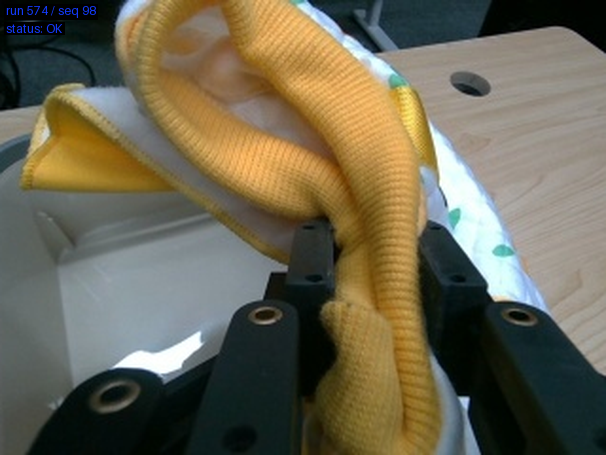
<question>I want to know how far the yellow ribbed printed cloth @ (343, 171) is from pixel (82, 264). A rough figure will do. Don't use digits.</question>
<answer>twenty-five centimetres</answer>
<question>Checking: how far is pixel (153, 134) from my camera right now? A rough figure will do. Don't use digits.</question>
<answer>eleven centimetres</answer>
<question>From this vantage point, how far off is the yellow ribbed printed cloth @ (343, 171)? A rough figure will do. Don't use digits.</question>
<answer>ten centimetres</answer>
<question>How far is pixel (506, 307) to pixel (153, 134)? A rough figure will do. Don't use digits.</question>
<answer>ten centimetres</answer>
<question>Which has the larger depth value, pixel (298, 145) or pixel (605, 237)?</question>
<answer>pixel (605, 237)</answer>
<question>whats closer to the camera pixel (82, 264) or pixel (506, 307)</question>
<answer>pixel (506, 307)</answer>
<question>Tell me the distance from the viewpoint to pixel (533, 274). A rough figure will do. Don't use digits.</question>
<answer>thirty-two centimetres</answer>
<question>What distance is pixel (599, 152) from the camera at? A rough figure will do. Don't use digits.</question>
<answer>forty-two centimetres</answer>
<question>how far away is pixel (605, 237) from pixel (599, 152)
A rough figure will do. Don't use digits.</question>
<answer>twelve centimetres</answer>
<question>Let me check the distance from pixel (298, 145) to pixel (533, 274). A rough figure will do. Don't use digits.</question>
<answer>twenty-nine centimetres</answer>
